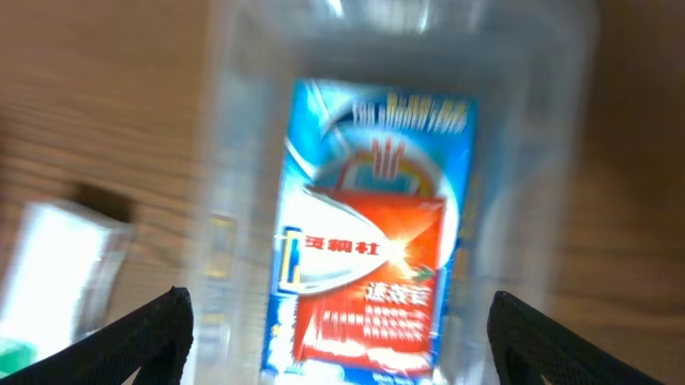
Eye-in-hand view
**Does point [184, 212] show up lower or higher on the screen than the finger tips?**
higher

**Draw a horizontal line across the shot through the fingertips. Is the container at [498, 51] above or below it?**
above

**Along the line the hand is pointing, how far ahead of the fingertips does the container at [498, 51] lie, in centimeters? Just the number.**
16.5

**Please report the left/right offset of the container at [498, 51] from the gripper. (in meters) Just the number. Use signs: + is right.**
0.100

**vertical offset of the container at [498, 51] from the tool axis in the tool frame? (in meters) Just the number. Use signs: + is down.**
-0.061

